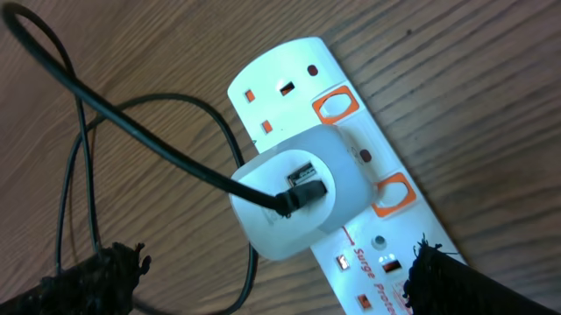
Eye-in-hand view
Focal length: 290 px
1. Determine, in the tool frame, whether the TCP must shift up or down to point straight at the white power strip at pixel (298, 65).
Up.
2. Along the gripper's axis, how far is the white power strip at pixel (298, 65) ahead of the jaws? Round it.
0.10 meters.
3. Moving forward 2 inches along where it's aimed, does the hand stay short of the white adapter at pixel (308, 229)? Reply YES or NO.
NO.
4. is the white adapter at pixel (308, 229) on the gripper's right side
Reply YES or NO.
YES.
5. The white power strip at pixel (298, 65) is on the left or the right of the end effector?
Right.
